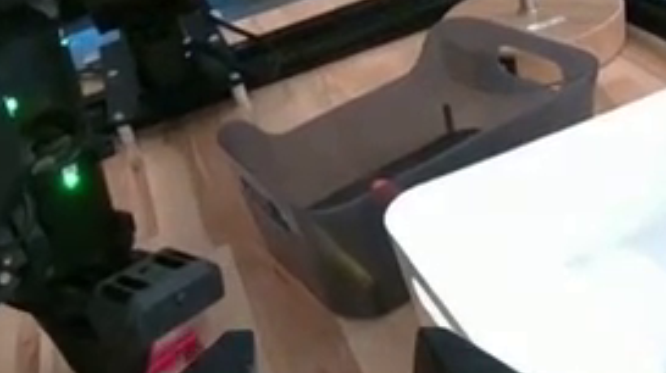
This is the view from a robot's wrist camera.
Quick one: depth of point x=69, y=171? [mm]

Approximately 356mm

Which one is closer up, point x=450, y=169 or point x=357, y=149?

Point x=450, y=169

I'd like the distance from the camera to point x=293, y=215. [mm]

Approximately 412mm

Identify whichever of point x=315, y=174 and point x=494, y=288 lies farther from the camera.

Point x=315, y=174

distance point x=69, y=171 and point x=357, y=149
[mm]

Approximately 231mm

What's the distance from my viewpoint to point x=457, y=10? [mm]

Approximately 679mm

